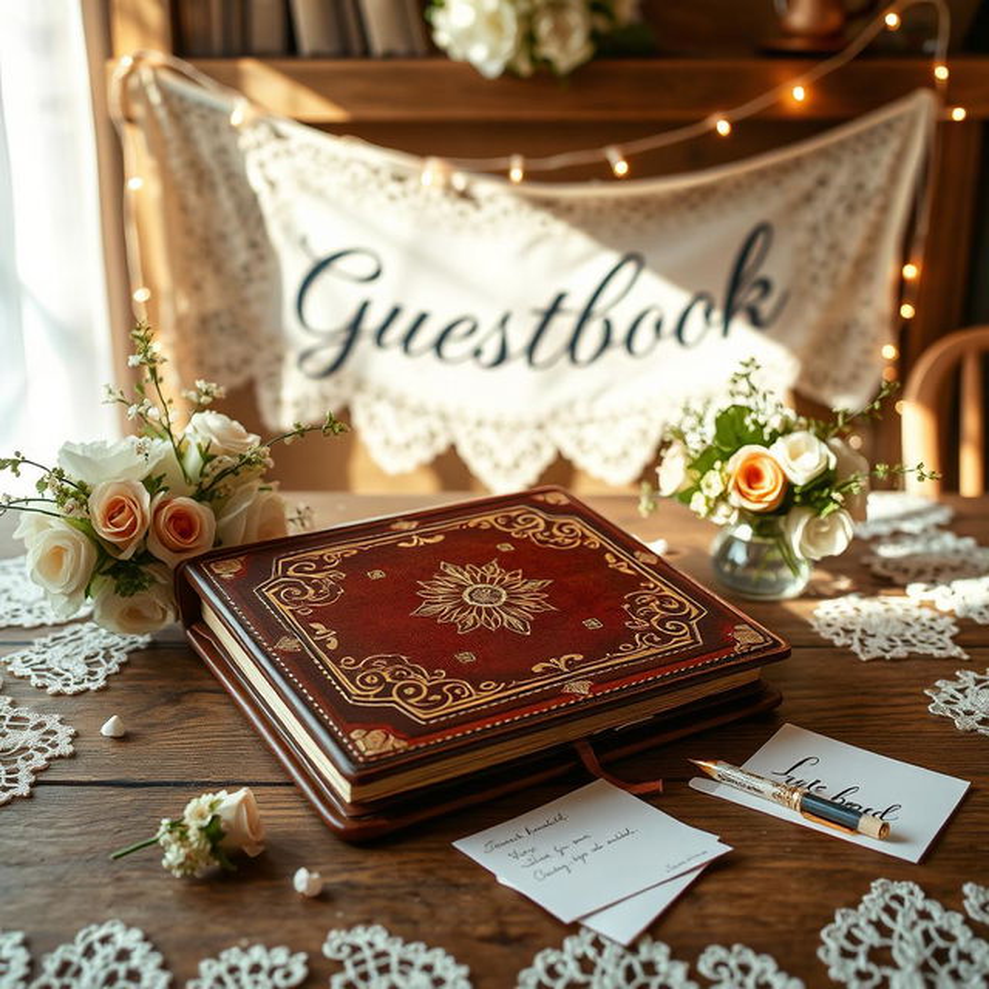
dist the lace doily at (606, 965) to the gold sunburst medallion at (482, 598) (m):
0.270
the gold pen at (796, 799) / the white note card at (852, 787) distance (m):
0.046
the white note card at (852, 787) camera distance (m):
0.969
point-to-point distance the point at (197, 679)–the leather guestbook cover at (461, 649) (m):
0.181
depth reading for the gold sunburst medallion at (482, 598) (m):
1.047
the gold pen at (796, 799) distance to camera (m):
0.941
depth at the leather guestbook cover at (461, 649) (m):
0.991
